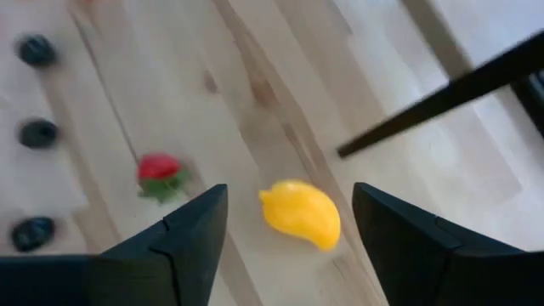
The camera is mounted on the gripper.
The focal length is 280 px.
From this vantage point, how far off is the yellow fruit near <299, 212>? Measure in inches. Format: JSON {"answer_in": 7.8}
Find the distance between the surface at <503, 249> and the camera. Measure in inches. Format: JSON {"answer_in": 2.4}
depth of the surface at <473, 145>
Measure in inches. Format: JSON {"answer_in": 10.2}
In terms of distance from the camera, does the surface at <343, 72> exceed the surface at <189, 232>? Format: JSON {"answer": true}
